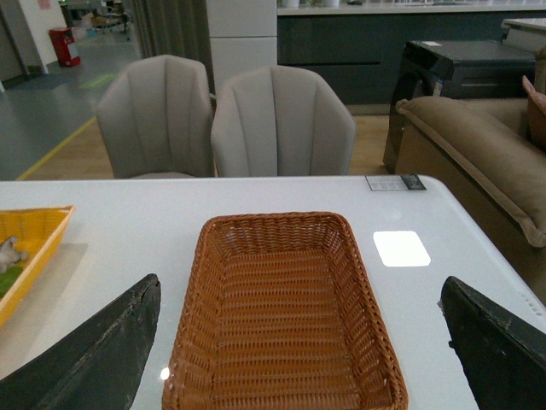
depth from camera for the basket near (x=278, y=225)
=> 58.6 centimeters
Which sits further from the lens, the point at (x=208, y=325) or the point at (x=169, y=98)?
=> the point at (x=169, y=98)
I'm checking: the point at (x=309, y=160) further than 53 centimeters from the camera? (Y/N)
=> Y
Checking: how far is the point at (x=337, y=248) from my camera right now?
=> 56.7 centimeters
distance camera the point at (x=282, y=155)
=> 115.4 centimeters
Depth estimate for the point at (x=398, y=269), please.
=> 57.9 centimeters
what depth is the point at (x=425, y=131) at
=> 145.5 centimeters
